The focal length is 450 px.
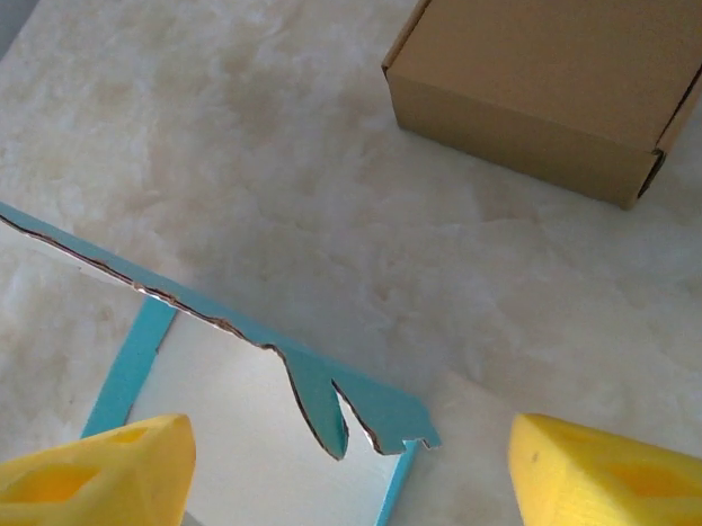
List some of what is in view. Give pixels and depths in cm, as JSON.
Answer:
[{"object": "brown cardboard box", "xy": [563, 73], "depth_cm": 21.7}, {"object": "blue-edged paper box", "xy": [237, 411], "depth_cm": 28.3}]

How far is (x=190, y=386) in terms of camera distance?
300 mm

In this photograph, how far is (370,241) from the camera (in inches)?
11.21

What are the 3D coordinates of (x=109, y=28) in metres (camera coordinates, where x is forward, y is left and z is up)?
(0.463, 0.253, 0.246)

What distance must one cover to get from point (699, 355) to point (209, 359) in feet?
0.916

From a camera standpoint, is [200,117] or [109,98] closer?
[200,117]

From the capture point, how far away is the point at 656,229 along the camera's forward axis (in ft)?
0.750

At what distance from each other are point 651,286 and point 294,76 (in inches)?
11.15

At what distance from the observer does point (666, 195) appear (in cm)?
23.1

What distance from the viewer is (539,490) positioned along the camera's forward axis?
80mm

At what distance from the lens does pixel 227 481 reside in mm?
271

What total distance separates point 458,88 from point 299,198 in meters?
0.131

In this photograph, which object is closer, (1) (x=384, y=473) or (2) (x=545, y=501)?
(2) (x=545, y=501)

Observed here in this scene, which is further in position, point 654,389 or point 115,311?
point 115,311

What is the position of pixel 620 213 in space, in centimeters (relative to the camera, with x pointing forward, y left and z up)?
(23.7, -14.5, 2.7)

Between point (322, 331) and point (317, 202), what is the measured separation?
0.296 ft

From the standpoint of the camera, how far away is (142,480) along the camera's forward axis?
0.071 metres

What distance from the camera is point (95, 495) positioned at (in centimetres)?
6.0
